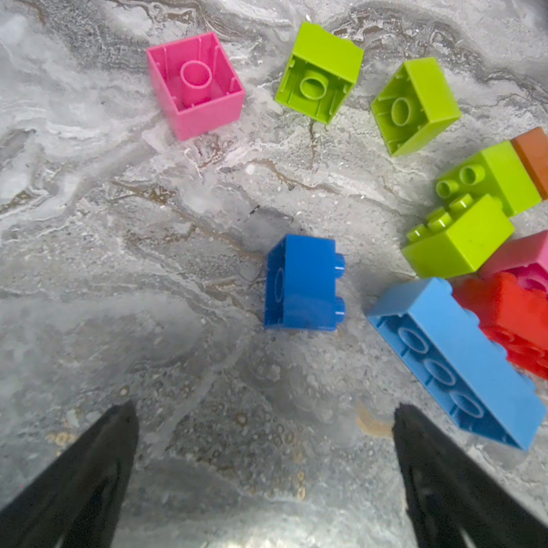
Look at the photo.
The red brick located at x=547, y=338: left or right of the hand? Right, that's it.
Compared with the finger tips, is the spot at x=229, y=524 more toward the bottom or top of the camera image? The spot at x=229, y=524 is closer to the bottom edge than the finger tips.
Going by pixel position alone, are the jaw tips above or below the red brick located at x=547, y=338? In the frame, the jaw tips are below the red brick located at x=547, y=338.
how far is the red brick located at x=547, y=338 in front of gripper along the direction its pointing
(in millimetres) 41 millimetres.
